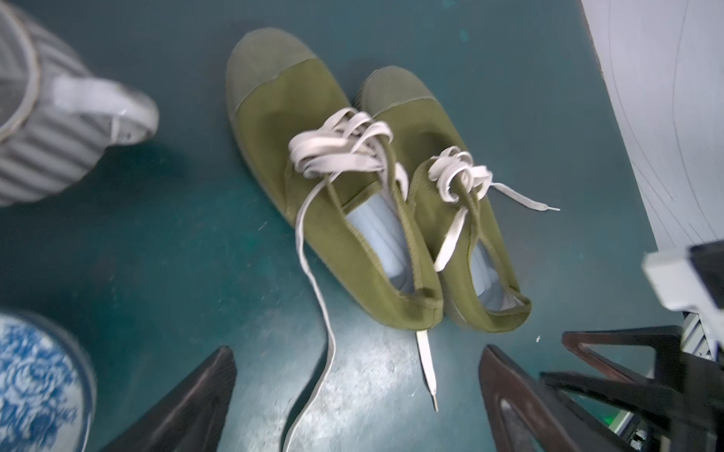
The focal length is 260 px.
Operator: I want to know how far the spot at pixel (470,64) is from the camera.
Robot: about 12.9 in
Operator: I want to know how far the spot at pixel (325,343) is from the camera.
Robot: about 9.2 in
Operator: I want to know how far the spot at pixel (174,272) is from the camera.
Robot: about 7.5 in
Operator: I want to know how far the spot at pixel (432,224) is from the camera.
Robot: about 8.7 in
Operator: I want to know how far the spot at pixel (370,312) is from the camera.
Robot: about 8.4 in
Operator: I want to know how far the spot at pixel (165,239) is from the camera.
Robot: about 7.5 in
